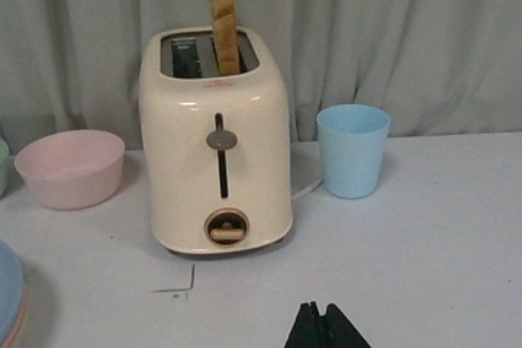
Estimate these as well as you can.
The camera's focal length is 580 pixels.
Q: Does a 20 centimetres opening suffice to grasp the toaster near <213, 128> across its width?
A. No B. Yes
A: B
